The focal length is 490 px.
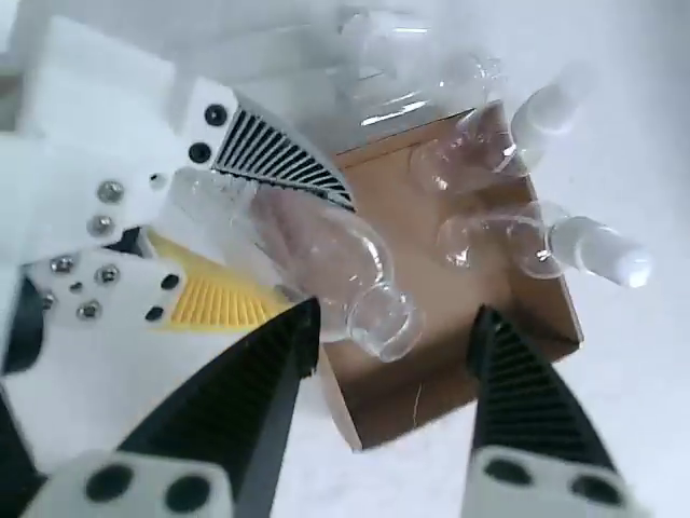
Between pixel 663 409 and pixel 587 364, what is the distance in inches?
3.07

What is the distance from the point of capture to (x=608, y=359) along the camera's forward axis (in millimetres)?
365

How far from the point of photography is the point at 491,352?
0.366 ft

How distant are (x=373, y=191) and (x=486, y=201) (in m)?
0.081

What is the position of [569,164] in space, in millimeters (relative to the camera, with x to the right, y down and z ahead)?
(173, -66, 367)

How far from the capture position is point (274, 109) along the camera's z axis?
0.314 meters

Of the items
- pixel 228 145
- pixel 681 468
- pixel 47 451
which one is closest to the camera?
pixel 228 145

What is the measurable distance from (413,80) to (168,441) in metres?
0.309

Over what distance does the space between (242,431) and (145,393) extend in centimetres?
23.5

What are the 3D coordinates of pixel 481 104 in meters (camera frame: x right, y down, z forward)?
(0.102, -0.107, 0.353)

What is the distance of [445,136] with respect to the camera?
0.323 meters

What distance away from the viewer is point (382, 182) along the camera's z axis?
329 millimetres

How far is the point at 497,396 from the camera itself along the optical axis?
0.097 meters

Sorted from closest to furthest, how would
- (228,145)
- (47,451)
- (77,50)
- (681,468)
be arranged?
(77,50) → (228,145) → (47,451) → (681,468)

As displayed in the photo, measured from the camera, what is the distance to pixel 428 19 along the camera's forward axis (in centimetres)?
34.7

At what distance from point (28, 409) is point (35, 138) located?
225 millimetres

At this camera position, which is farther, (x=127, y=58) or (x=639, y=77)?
(x=639, y=77)

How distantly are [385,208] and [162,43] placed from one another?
0.564ft

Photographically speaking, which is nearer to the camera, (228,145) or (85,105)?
(85,105)

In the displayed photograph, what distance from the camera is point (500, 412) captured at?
0.302 feet

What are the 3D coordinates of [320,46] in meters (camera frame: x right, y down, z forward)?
(-0.012, -0.136, 0.325)

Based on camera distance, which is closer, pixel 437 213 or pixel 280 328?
pixel 280 328

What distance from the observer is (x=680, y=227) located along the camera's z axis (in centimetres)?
38.9
